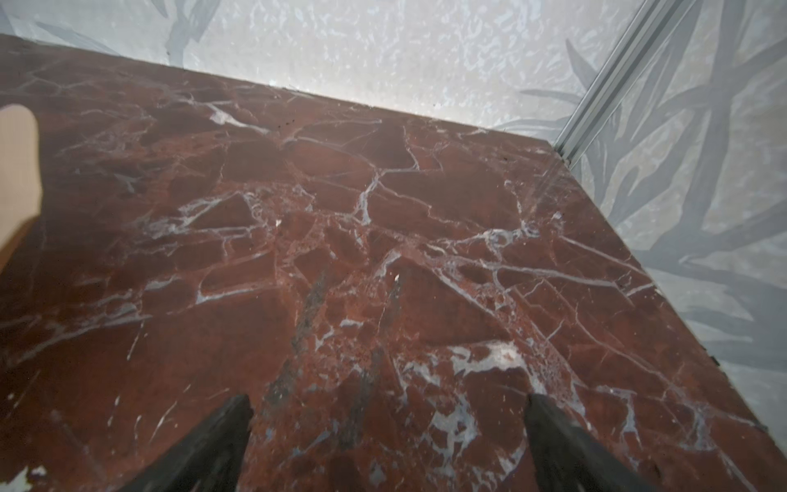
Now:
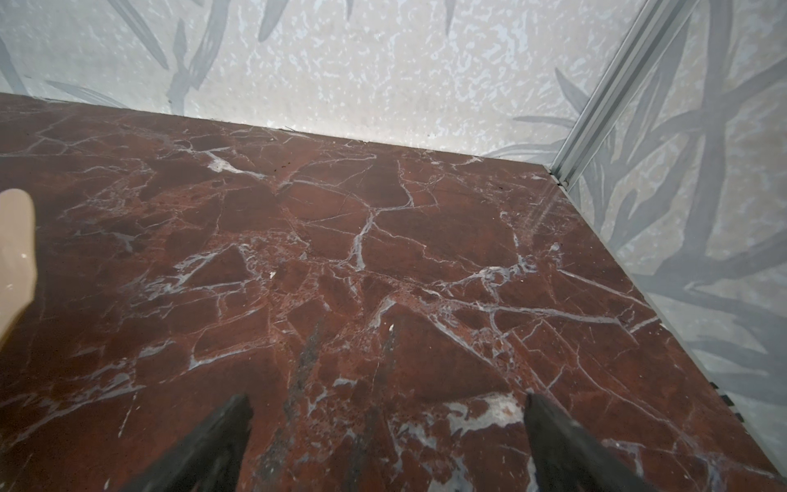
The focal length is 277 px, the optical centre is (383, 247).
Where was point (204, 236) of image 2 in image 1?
[208, 183]
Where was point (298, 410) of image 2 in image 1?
[306, 345]
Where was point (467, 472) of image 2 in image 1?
[470, 407]
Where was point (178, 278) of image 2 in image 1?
[183, 220]
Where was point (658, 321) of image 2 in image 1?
[653, 287]
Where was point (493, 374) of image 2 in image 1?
[495, 324]
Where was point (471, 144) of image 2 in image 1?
[477, 116]
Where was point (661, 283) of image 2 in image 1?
[657, 257]
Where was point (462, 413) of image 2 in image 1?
[465, 357]
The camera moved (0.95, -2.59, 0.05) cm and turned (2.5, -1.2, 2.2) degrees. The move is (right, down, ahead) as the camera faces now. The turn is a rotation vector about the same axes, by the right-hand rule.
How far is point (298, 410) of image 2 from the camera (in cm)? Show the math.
Same point in image 1: (306, 345)
Lens distortion: small, but non-square pixels can throw off triangulation
Depth by eye ≈ 16.1 cm
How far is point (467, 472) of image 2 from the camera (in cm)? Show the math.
Same point in image 1: (470, 407)
Lens distortion: small, but non-square pixels can throw off triangulation
Depth by eye ≈ 15.2 cm
